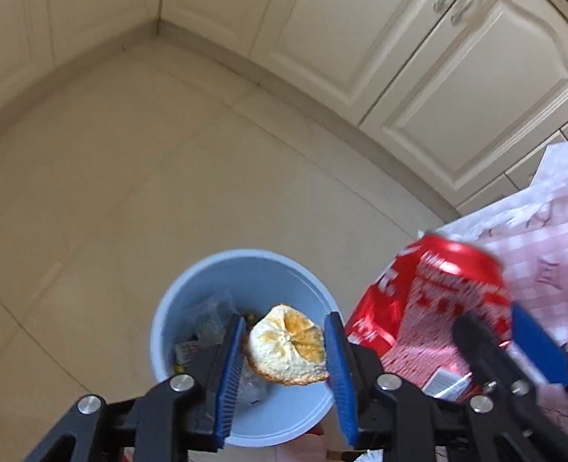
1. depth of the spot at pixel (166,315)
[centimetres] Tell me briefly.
I'd say 33.1 centimetres.
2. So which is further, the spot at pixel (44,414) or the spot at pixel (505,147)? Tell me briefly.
My answer is the spot at pixel (505,147).
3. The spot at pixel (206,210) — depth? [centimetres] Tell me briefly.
I'd say 69.8 centimetres.
